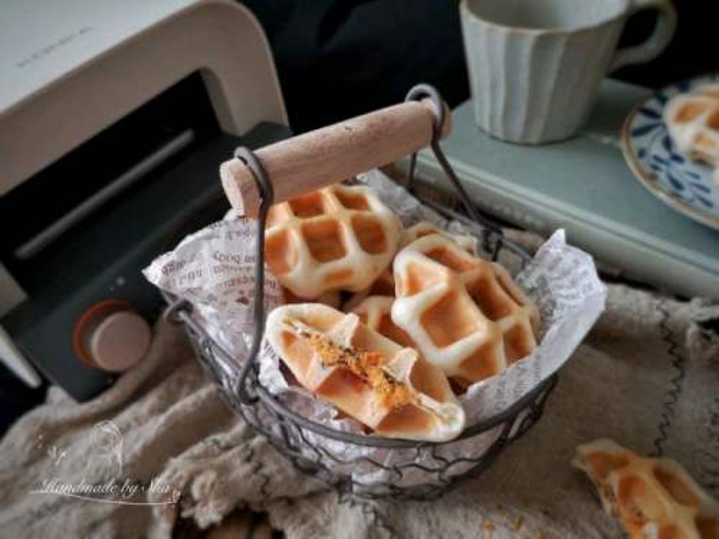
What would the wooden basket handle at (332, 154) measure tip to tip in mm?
96mm.
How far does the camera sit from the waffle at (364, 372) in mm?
328mm.
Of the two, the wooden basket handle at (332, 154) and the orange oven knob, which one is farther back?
The orange oven knob.
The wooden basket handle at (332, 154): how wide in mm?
22mm.
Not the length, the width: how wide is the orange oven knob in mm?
37mm.
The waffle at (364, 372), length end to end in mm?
87mm.
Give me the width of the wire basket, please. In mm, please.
173mm.
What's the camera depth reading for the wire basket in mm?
363mm.
